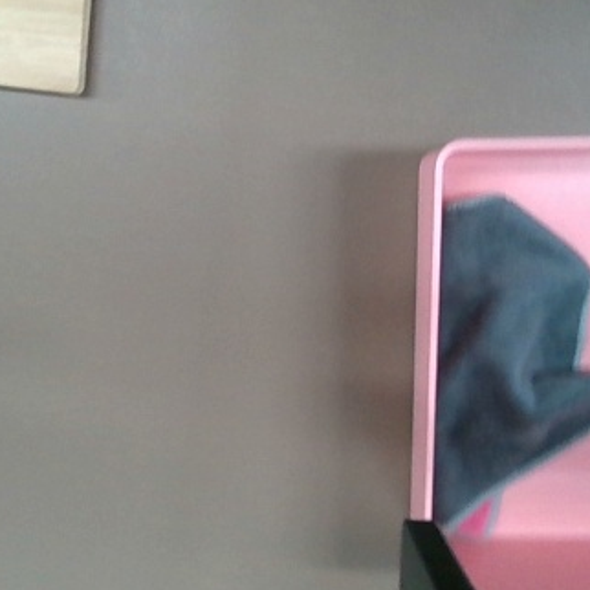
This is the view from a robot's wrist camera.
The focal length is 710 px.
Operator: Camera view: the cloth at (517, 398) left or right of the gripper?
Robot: right
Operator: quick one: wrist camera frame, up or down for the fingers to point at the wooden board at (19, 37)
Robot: up
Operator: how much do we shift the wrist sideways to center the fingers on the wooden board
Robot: left 14.2 cm
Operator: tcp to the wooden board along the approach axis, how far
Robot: 34.7 cm
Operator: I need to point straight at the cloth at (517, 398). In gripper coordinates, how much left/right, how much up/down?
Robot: right 20.8 cm, then down 6.6 cm
